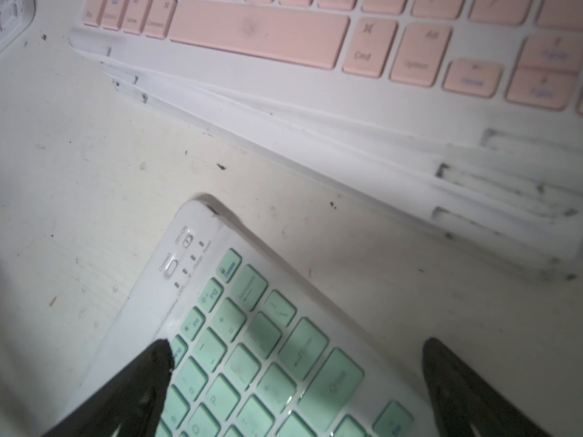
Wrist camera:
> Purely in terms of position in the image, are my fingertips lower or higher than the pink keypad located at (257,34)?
Lower.
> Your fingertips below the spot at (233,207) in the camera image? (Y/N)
Y.
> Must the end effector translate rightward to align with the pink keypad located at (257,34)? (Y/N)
N.
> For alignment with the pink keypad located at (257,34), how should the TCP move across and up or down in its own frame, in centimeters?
1.7 left and 10.0 up
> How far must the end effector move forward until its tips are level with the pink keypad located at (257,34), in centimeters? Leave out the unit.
5.7
